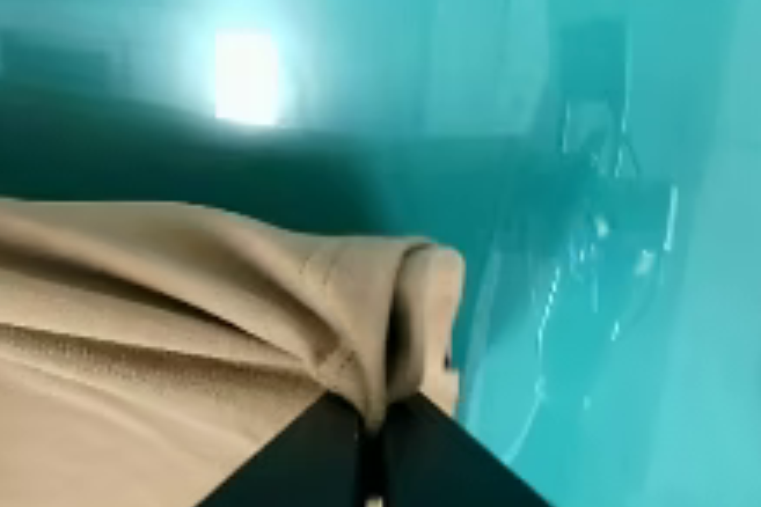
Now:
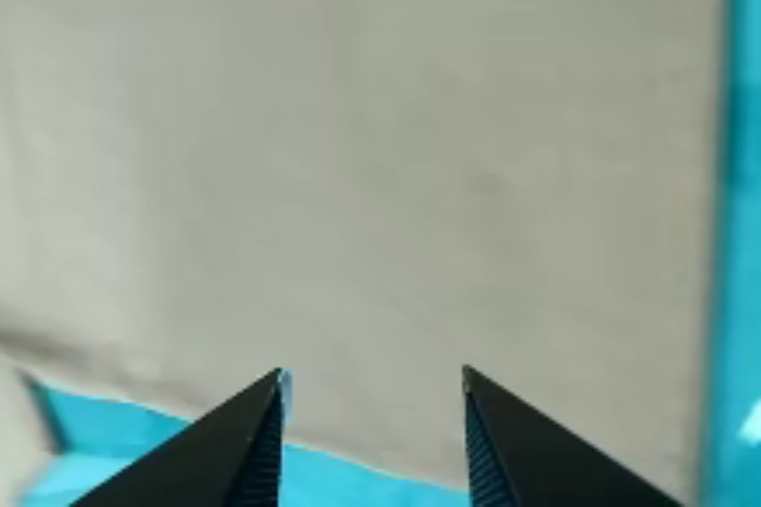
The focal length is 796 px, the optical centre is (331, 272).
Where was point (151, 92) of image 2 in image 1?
out of view
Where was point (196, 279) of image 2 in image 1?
out of view
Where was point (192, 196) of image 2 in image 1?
out of view
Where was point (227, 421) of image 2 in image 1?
on the gripper
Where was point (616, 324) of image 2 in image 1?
out of view
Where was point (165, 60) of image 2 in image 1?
out of view
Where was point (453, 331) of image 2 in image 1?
out of view
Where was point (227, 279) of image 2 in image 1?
out of view
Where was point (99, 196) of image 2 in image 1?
out of view
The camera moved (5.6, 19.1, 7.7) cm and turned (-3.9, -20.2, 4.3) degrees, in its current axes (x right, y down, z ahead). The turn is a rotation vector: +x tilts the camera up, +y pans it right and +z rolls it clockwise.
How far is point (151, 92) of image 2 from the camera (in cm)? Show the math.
Same point in image 1: out of view, so can't triangulate
Depth by eye ≈ 38.2 cm
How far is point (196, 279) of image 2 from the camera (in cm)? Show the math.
Same point in image 1: out of view, so can't triangulate
Depth by eye ≈ 40.4 cm
